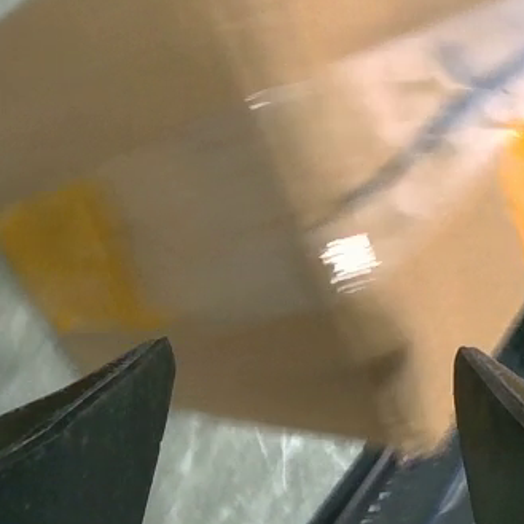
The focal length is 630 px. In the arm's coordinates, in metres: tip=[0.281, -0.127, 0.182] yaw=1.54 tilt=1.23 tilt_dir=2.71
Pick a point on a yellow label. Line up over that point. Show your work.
Yellow label: pixel (59, 239)
Spot straight below the gripper: (22, 366)
Error right in the image ≈ -0.017 m (measured in the arm's xy plane; from this camera angle, the point appears right of the landing spot)
Error up in the image ≈ 0.042 m
Image right, in the arm's axes = (cos(yaw), sin(yaw)) = (cos(1.54), sin(1.54)) = (0.031, 1.000)
Image up, in the arm's axes = (-sin(yaw), cos(yaw)) = (-1.000, 0.031)
Move = error right × image right + error up × image up = -0.017 × (0.031, 1.000) + 0.042 × (-1.000, 0.031) = (-0.043, -0.016) m
New position = tip + move = (0.281, -0.127) + (-0.043, -0.016) = (0.238, -0.143) m
Length of the move = √((-0.043)² + (-0.016)²) = 0.046 m
Lined up to begin with (within 0.02 m)? 0.046 ≥ 0.02, so no
